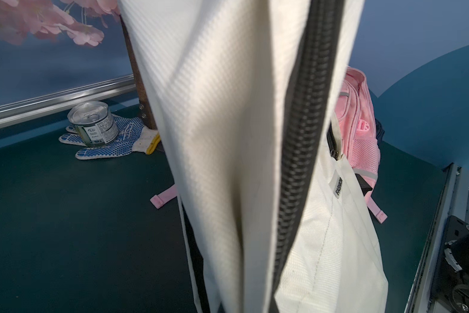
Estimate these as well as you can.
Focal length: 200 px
Relative to the blue-dotted glove, is the gripper positioned on the left or the right in this image?

Right.

In the direction the gripper is pointing, would moving 50 cm take the fingertips beyond the blue-dotted glove? True or false?

True.

